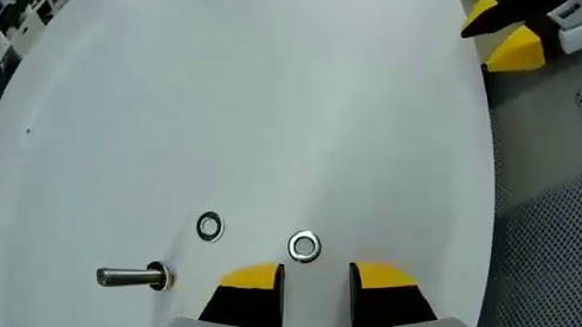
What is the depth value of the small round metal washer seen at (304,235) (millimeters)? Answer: I'd say 146 mm.
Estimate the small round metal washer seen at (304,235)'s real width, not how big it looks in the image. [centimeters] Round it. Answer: Looks like 2 cm.
